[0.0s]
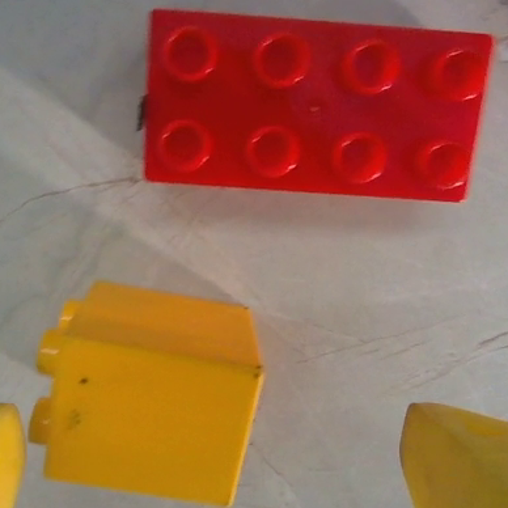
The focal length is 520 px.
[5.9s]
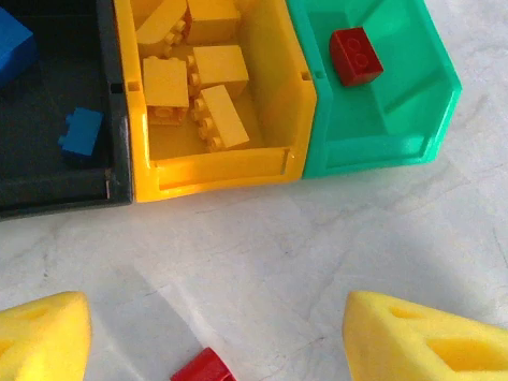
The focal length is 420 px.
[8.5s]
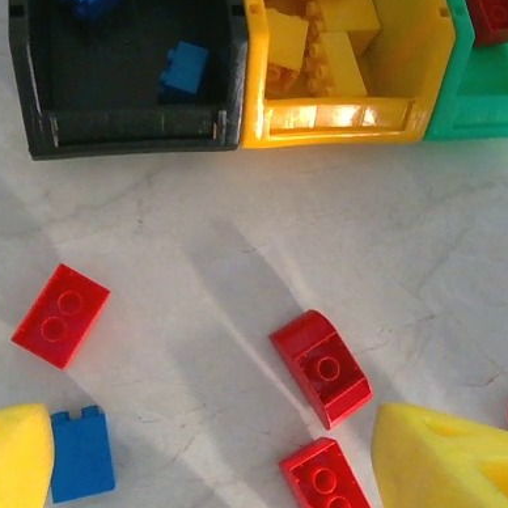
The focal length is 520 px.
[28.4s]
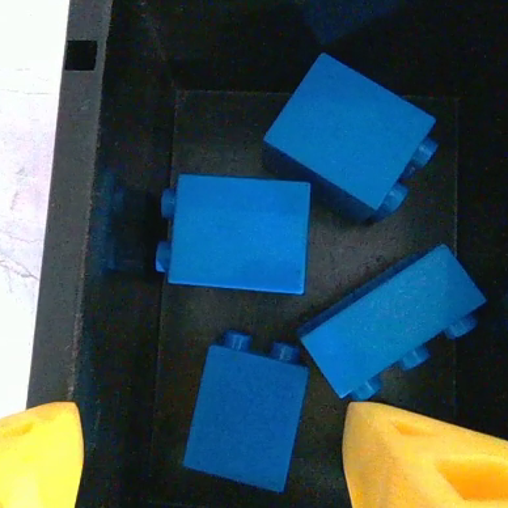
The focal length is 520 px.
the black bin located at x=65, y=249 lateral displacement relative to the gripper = left 3.0 cm
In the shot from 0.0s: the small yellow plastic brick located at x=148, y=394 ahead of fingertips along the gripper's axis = 0.7 cm
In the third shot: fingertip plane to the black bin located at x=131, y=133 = 22.0 cm
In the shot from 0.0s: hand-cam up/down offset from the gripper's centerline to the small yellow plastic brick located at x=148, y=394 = up 0.2 cm
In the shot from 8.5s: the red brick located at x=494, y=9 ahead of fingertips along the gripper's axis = 34.4 cm
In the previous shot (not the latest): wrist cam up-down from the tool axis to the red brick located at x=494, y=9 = up 5.9 cm
